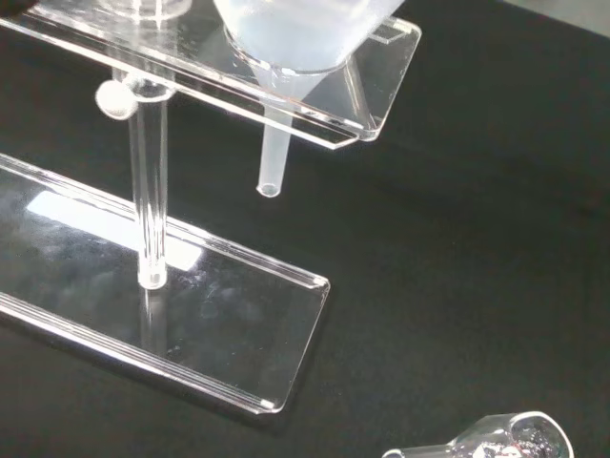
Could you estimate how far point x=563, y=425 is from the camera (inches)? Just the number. 13.4
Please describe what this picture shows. The picture shows a clear plastic stand holding a translucent funnel above a black surface, with part of a clear glass vessel visible at the bottom edge.
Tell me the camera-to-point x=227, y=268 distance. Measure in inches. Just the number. 14.3
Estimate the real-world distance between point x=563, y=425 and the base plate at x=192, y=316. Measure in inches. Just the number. 8.8
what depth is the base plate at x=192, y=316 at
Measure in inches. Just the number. 13.3
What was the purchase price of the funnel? The price of the funnel cannot be determined from the photo.
